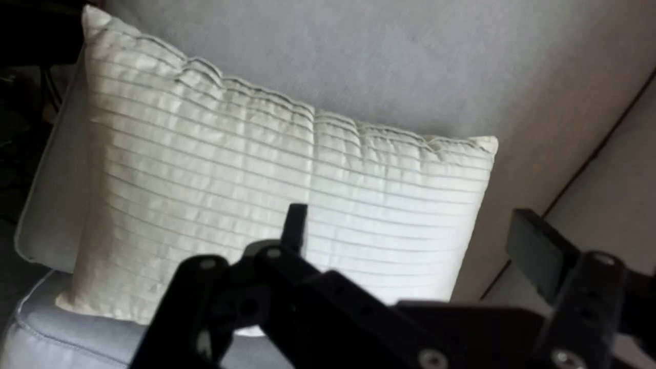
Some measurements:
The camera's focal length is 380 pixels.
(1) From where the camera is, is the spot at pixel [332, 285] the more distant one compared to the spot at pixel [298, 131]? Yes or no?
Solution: no
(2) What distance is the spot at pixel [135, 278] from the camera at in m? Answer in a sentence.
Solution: The spot at pixel [135, 278] is at a depth of 0.344 meters.
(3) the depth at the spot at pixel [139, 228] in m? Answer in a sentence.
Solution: In camera coordinates, the spot at pixel [139, 228] has a depth of 0.331 meters.
